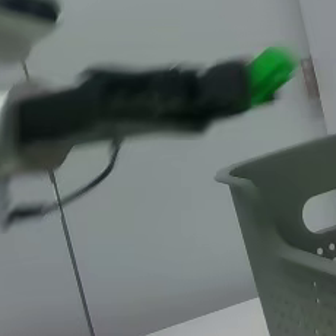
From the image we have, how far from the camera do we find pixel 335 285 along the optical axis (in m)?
0.472

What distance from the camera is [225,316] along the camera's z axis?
2.936 feet

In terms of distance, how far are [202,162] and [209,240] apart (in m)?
0.085

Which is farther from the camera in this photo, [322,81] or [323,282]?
[322,81]

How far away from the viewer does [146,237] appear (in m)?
0.955

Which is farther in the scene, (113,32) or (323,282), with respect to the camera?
(113,32)

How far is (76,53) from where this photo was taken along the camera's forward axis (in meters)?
0.913

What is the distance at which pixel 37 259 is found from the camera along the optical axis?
0.927 meters

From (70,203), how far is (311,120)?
0.276 metres

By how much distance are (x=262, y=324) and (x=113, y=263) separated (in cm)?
18.1

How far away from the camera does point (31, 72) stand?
0.905m

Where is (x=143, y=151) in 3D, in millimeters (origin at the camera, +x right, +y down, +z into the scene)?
(-25, -18, 943)

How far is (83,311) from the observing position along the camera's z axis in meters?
0.946

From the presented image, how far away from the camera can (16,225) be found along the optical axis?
0.918m

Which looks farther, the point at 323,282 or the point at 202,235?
the point at 202,235

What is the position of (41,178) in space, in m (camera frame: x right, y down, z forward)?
(-0.132, 0.012, 0.919)

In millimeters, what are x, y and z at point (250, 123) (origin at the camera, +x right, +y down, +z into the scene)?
(89, -48, 964)

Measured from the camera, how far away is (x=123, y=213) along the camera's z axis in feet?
3.103

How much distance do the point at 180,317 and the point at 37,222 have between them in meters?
0.189

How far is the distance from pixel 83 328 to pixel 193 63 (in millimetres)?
304

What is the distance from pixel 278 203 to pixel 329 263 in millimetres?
149
